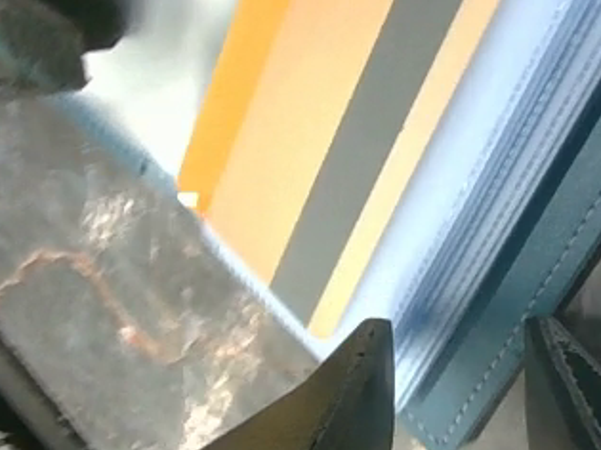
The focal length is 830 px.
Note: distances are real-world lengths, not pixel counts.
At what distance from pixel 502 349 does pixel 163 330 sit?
105mm

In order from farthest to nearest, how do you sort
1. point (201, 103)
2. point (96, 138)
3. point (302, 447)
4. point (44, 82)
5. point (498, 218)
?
point (96, 138) → point (201, 103) → point (44, 82) → point (498, 218) → point (302, 447)

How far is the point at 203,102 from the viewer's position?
0.180m

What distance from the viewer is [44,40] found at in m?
0.164

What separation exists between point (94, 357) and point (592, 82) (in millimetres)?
174

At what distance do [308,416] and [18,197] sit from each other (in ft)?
0.614

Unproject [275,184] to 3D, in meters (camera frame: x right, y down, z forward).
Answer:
(-0.004, -0.008, 0.169)

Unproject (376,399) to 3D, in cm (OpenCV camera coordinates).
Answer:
(1.1, 2.4, 11.4)

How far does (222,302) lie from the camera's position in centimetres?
20.7

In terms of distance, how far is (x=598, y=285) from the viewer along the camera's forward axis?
13.8cm

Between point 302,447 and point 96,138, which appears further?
point 96,138

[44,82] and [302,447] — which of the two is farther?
[44,82]

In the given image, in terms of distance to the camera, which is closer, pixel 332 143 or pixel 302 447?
pixel 302 447

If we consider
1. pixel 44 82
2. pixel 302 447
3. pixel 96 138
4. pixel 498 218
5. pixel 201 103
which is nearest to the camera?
pixel 302 447

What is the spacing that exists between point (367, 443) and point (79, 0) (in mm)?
127

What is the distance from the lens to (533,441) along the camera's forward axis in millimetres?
125

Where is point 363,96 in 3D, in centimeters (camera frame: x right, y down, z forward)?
(1.2, -2.3, 14.9)

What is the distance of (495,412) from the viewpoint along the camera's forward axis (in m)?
0.157

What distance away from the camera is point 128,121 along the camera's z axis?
0.221 meters

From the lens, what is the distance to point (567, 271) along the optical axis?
0.138 metres

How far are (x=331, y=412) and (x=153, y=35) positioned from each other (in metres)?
0.134

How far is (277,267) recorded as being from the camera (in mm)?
172

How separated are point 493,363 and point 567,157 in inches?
1.69
